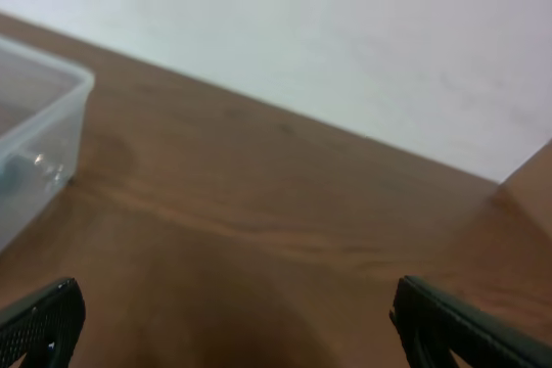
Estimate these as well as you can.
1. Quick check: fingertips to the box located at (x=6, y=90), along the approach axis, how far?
Approx. 8.3 inches.
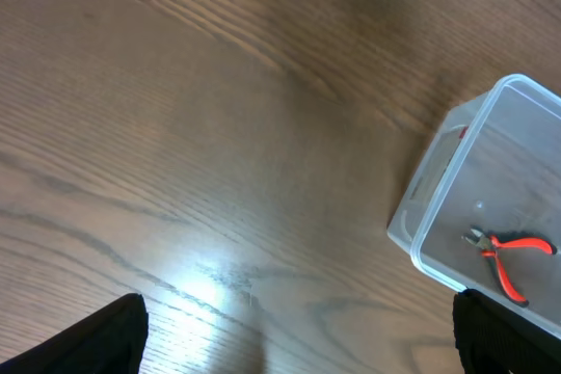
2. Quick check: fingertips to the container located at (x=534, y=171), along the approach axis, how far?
Approx. 11.3 inches.
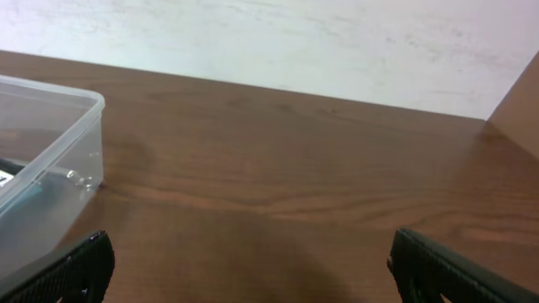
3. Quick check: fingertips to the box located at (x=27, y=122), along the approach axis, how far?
Approx. 8.2 inches.
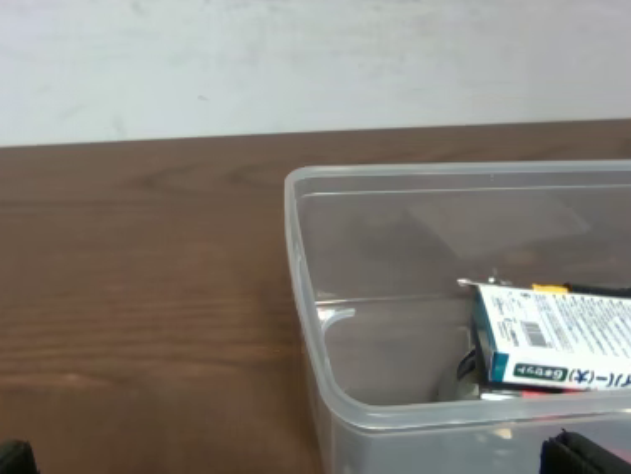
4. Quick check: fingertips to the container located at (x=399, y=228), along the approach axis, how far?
Approx. 10.1 inches.
